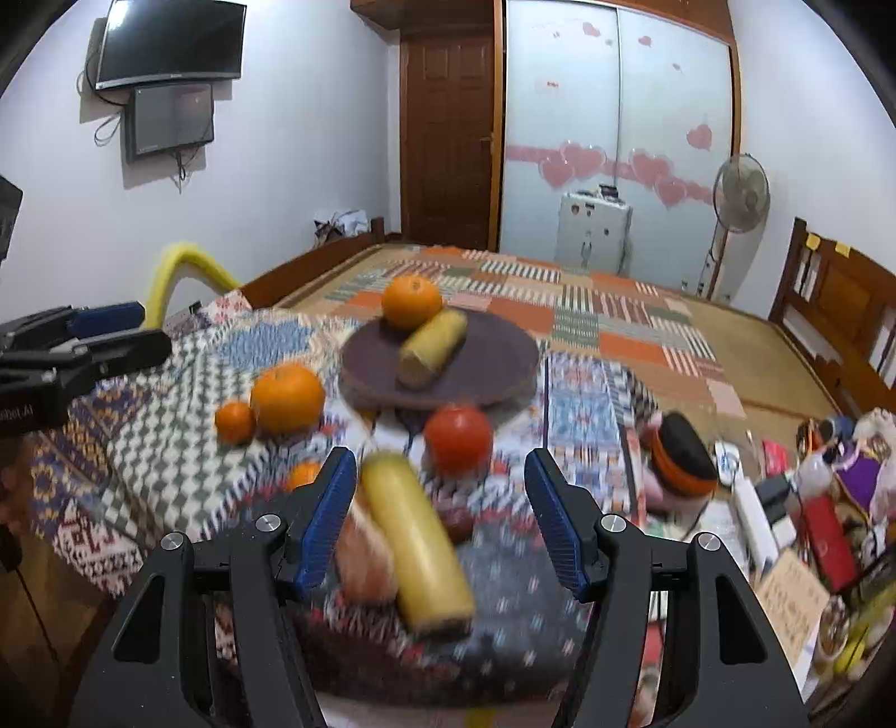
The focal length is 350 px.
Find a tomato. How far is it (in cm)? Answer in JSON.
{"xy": [458, 438], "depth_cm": 21.9}
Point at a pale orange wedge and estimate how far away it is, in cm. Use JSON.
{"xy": [360, 555], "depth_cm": 13.3}
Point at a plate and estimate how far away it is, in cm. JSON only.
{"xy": [492, 364], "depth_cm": 33.7}
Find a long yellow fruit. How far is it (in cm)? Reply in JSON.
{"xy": [416, 540], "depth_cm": 16.1}
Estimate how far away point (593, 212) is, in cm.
147.7
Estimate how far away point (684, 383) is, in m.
0.64
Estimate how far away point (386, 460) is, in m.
0.20
